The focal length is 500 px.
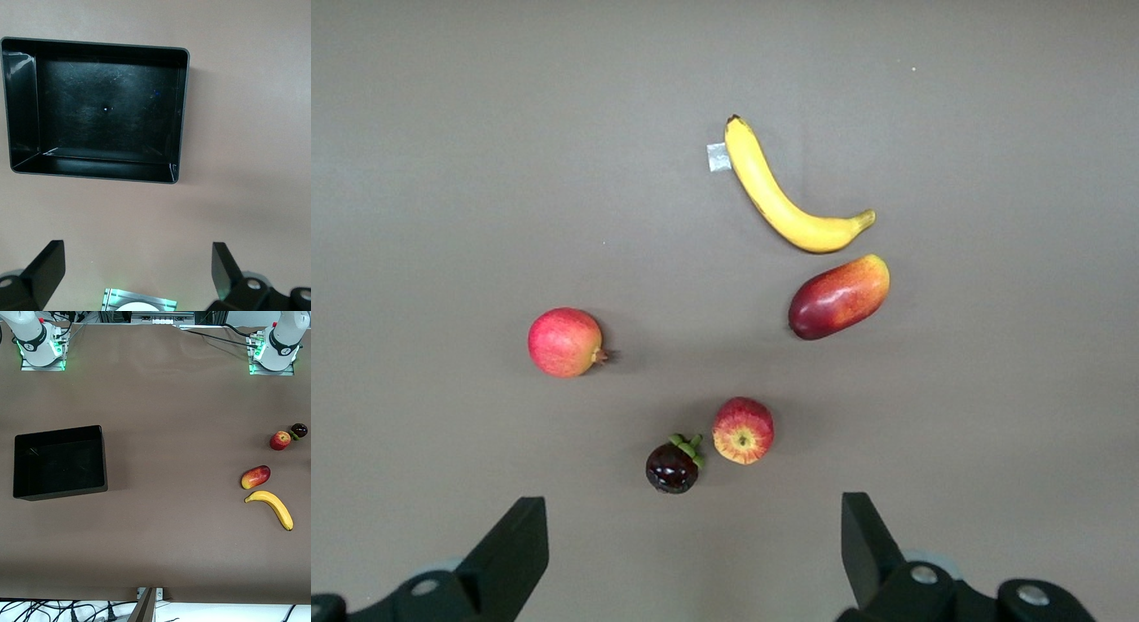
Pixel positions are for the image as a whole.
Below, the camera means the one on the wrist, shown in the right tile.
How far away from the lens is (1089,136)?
53.8 centimetres

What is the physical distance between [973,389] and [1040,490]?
0.516 ft

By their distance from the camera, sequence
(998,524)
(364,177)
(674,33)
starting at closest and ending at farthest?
1. (674,33)
2. (364,177)
3. (998,524)

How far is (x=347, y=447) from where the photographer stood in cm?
62.8

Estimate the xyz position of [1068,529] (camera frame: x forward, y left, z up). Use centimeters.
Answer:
(61.4, -41.9, -26.2)

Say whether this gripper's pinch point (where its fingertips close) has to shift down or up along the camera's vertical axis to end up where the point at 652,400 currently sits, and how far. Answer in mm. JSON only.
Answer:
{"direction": "down", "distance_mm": 39}

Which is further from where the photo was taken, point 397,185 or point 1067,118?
point 397,185

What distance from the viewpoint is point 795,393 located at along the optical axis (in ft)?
1.955

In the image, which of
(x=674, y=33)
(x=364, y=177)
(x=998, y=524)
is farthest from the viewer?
(x=998, y=524)

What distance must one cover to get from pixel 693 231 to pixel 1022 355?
1.335 ft

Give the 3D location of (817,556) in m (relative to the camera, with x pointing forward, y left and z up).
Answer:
(0.631, -0.112, -0.303)

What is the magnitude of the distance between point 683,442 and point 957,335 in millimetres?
343

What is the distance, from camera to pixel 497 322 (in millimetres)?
594

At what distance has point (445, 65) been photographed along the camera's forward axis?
0.547 m

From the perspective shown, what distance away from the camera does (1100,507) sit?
60.7 centimetres

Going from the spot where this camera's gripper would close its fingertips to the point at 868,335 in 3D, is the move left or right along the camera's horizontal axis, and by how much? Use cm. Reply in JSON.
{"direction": "right", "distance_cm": 17.3}

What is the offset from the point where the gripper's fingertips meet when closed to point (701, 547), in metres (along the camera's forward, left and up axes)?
(0.470, 0.025, -0.230)

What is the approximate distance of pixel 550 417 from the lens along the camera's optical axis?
61.2 centimetres

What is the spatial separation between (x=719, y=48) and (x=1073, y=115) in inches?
15.28

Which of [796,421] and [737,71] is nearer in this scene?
[737,71]

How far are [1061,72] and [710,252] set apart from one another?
0.418 metres

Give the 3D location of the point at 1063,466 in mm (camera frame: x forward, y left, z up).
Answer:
(600, -404, -182)

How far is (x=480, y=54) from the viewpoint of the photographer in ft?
1.785

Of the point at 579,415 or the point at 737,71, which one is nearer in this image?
the point at 737,71

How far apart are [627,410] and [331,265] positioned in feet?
1.279

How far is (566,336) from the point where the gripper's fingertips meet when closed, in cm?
40.1

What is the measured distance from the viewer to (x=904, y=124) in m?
0.542
